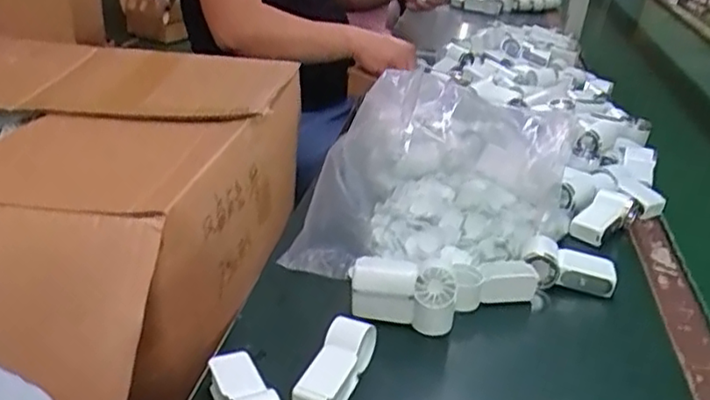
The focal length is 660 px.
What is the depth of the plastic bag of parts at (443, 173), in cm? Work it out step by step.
Opposite edges: (278, 263), (572, 119)
Actual size: about 37.5 cm
Size in the image = sqrt((572 - 278)^2 + (263 - 119)^2) = 327 px
Distance from the camera = focal length * actual size / size in the image = 660 * 37.5 / 327 = 75.7 cm
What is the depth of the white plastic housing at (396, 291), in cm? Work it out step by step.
Opposite edges: (352, 291), (456, 302)
Actual size: about 9.6 cm
Size in the image = sqrt((456 - 352)^2 + (302 - 291)^2) = 105 px
Distance from the camera = focal length * actual size / size in the image = 660 * 9.6 / 105 = 60.3 cm
